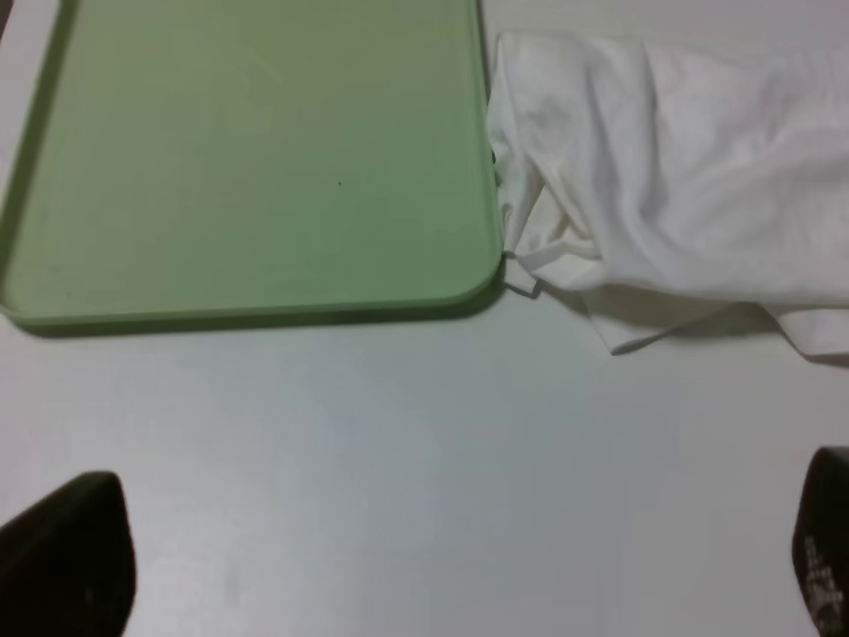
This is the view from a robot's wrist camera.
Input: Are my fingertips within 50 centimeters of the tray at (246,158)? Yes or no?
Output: yes
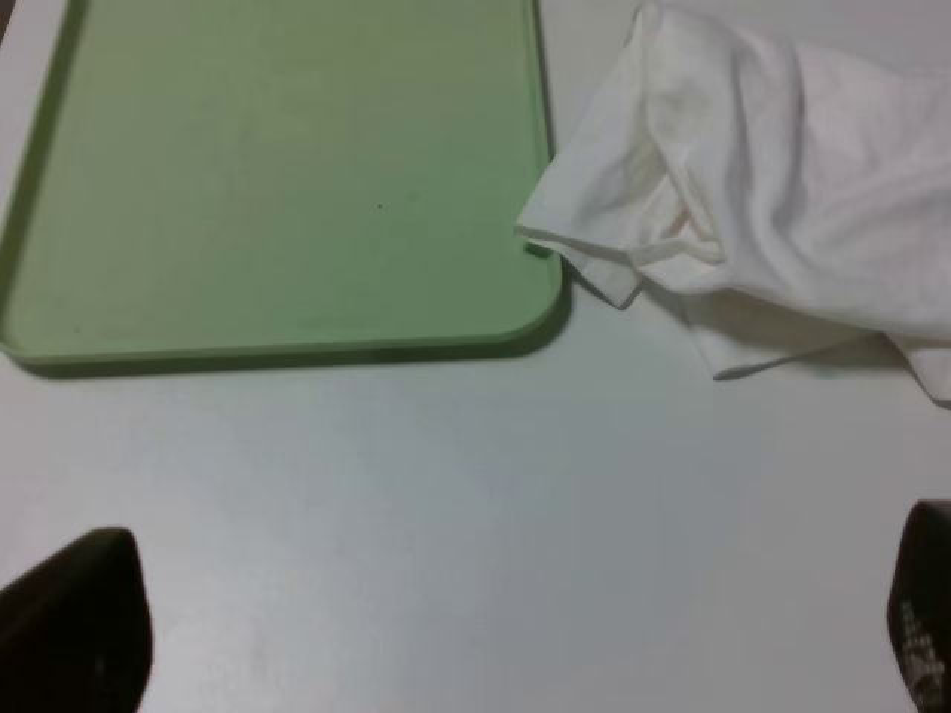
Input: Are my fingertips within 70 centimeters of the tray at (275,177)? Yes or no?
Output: yes
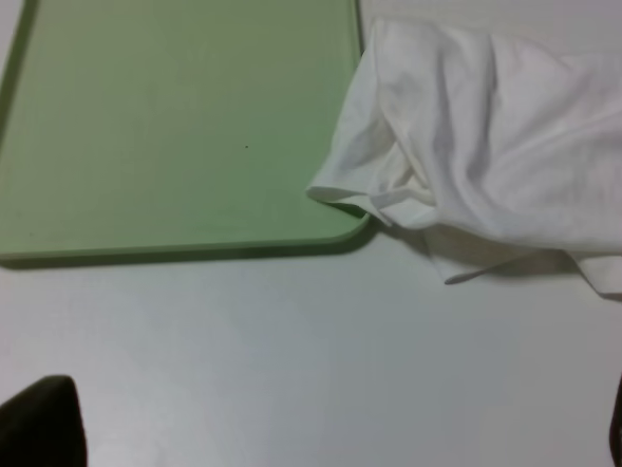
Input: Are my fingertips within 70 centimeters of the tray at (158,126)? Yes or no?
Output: yes
